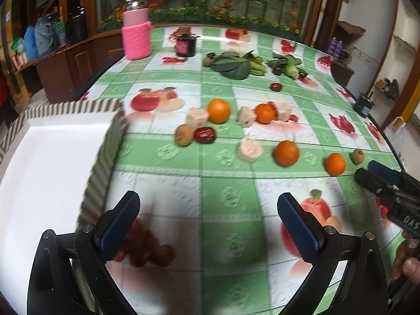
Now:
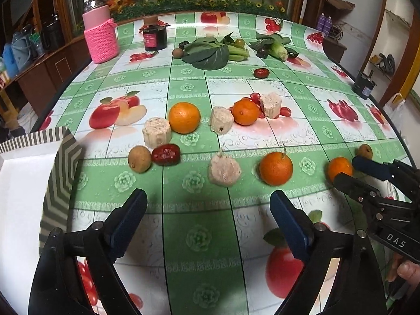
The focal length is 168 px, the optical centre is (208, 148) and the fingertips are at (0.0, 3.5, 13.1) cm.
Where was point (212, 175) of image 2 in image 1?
[241, 152]
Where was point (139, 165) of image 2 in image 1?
[185, 138]
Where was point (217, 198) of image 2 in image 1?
[243, 169]
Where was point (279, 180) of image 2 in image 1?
[289, 162]
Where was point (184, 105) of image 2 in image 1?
[220, 101]
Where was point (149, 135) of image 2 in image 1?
[192, 119]
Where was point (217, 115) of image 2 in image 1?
[244, 111]
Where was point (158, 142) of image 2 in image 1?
[198, 125]
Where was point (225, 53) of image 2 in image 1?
[247, 67]
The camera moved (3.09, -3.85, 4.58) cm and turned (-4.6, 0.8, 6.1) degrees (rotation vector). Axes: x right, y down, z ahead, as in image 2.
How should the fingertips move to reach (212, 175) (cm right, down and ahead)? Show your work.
Same point in image 1: (241, 152)
Lens distortion: small
Without the rotation = (241, 152) rotated by (4.6, -0.8, -6.1) degrees = (238, 135)
Disparity in y = 135 − 175 = -40 px
Pixels from centre = 135 − 148 = -13 px
Depth = (focal length × move down − pixels from centre × move ahead) ÷ disparity = (168 × (-3.85) − (-13) × 4.58) ÷ (-40) = (-646.8 − (-59.54)) ÷ (-40) = -587.26 ÷ (-40) = 14.7 cm
Right of the camera = (x − centre x) × depth ÷ focal length = (212 − 208) × 14.7 ÷ 168 = 0.3 cm
Down from the camera = (y − centre y) × depth ÷ focal length = (175 − 148) × 14.7 ÷ 168 = 2.4 cm
Offset = (right, down, depth) − fingertips = (0.3, 2.4, 14.7) − (0.0, 3.5, 13.1) = (0.3, -1.1, 1.6) cm
Would closing now pinch that exact spot? no
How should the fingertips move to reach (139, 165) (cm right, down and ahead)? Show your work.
Same point in image 1: (185, 138)
Lens distortion: too large to triangulate
Depth by eye ≈ 14.1 cm
Right of the camera ≈ -6.2 cm
Down from the camera ≈ 1.5 cm
Offset = (right, down, depth) − fingertips = (-6.2, 1.5, 14.1) − (0.0, 3.5, 13.1) = (-6.2, -2.0, 1.0) cm
Would closing now pinch that exact spot? no
